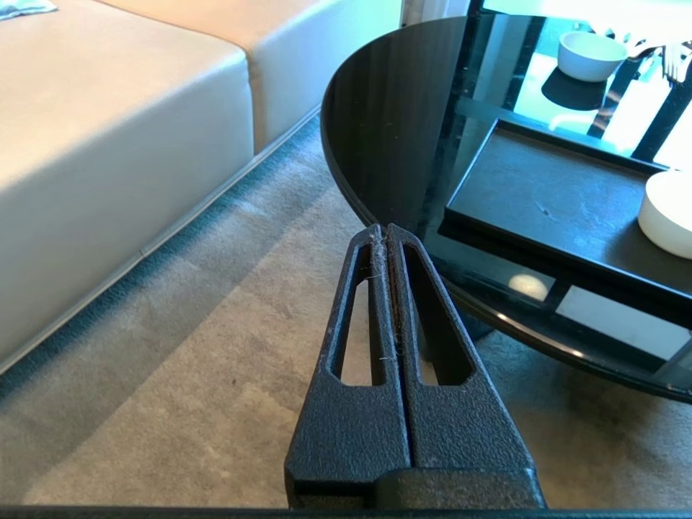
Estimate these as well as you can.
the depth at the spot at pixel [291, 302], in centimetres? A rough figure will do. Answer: 102 cm
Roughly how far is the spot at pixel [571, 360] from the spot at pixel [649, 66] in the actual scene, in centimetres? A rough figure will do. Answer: 76 cm
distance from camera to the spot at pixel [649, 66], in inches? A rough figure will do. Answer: 36 in
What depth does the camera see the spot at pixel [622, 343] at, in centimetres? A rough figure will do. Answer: 45 cm
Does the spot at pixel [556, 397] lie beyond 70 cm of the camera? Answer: yes
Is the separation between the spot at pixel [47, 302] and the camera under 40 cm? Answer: no
